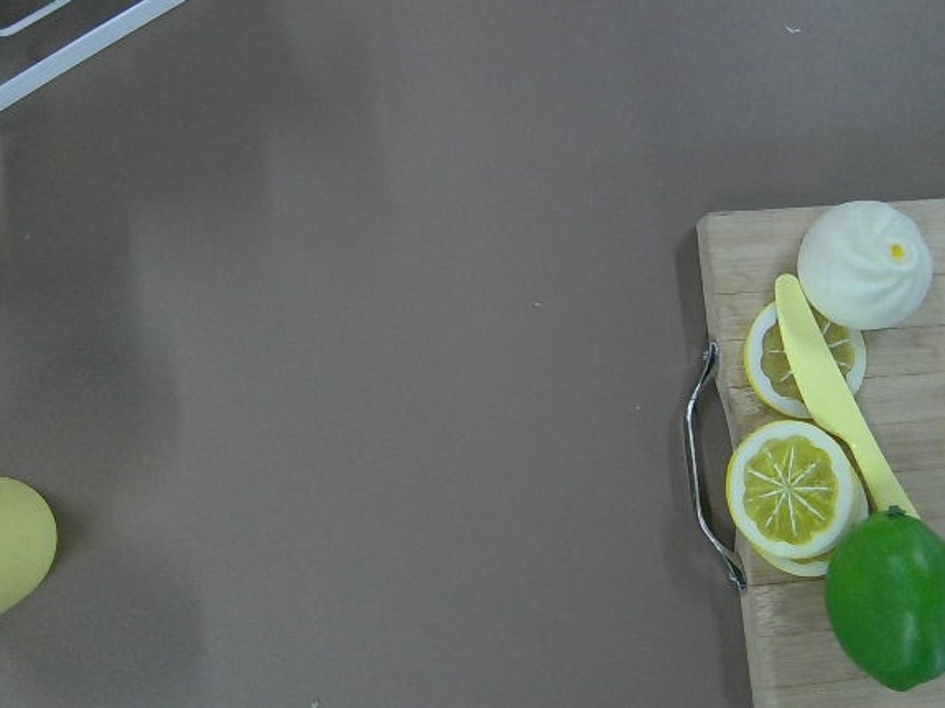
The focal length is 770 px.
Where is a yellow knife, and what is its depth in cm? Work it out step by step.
Pixel: (822, 382)
Edges: (812, 414), (851, 394)
Size in the image = sqrt((851 - 812)^2 + (414 - 394)^2) = 44 px
Actual size ≈ 2.0 cm
Distance = focal length * actual size / size in the image = 770 * 2.0 / 44 = 35.0 cm
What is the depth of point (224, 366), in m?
0.350
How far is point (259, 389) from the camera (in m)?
0.349
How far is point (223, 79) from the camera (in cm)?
36.9
